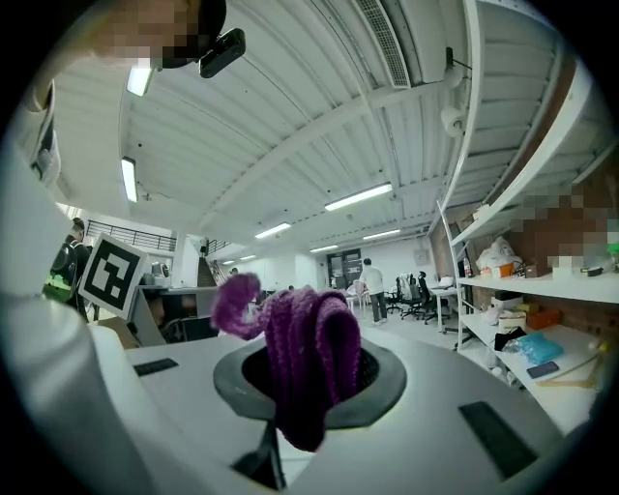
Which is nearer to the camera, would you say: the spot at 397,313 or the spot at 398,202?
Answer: spot at 398,202
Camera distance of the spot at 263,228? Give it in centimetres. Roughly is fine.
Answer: 433
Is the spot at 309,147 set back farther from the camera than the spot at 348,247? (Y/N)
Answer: N
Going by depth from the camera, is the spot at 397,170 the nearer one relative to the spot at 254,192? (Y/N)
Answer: Y
